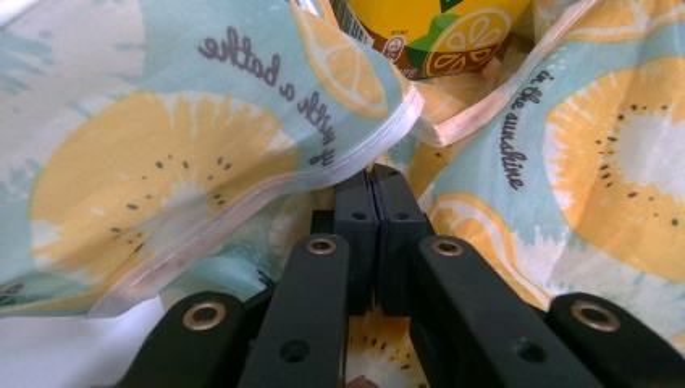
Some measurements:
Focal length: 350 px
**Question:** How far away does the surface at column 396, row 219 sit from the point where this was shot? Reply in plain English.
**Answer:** About 81 mm.

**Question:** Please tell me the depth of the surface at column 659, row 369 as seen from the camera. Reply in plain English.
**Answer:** About 49 mm from the camera.

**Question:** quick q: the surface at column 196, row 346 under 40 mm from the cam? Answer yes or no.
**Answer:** no

